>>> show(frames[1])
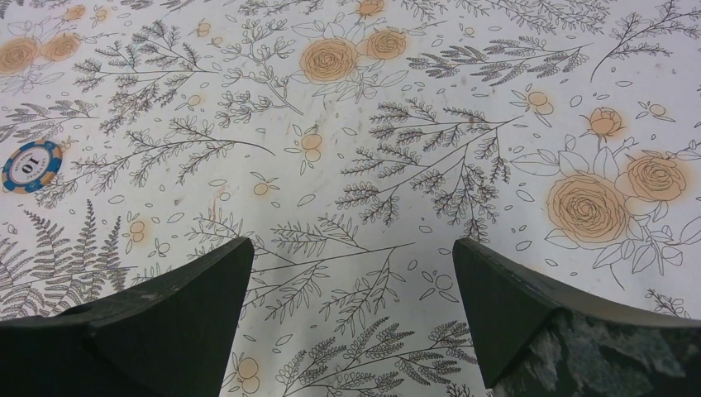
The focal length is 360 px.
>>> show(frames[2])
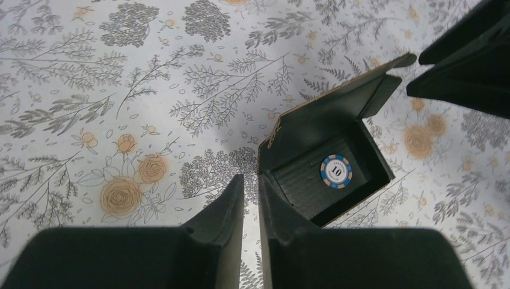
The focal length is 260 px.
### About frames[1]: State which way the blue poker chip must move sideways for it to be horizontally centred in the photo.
right

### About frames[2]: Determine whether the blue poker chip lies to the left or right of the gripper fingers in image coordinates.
right

